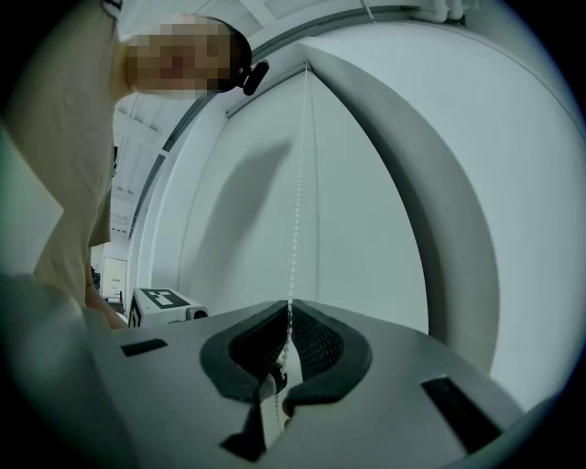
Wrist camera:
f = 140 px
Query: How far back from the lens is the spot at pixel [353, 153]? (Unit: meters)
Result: 0.260
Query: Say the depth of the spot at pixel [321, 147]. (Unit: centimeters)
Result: 30.5
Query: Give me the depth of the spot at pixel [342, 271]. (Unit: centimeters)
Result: 20.9
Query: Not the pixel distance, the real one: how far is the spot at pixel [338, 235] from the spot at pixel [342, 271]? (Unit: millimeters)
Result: 60
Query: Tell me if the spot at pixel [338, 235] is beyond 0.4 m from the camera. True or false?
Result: False.
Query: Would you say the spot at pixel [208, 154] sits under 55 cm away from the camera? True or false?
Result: False.
